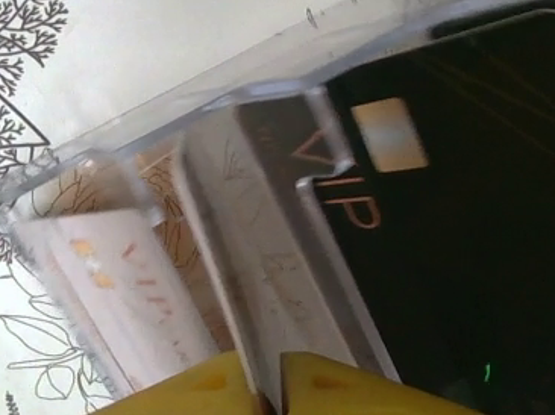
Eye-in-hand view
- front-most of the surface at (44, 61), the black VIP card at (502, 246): The black VIP card at (502, 246)
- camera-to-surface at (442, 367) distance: 4 inches
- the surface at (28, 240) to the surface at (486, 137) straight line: 4 inches
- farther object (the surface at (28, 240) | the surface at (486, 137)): The surface at (28, 240)
